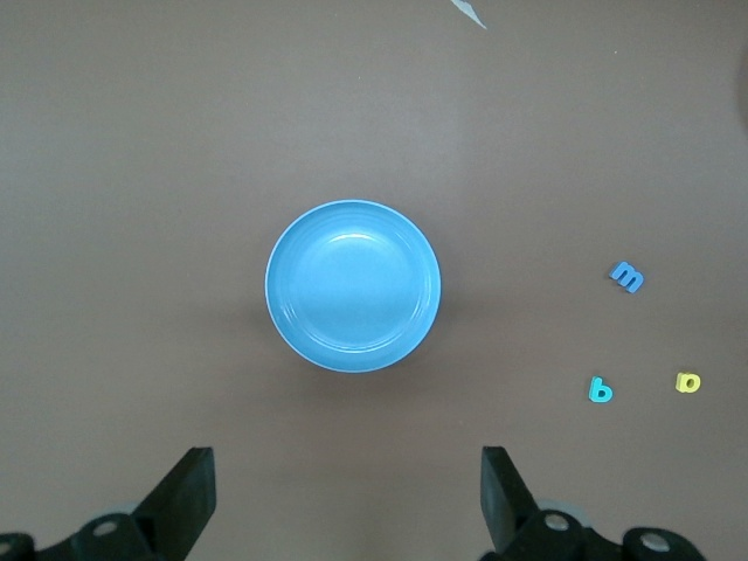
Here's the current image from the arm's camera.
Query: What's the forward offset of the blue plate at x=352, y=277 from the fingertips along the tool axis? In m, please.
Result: 0.369 m from the fingertips.
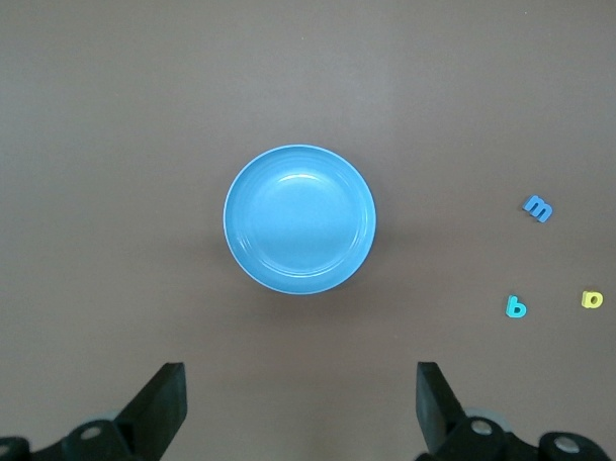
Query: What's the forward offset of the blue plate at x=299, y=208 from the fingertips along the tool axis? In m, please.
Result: 0.368 m from the fingertips.
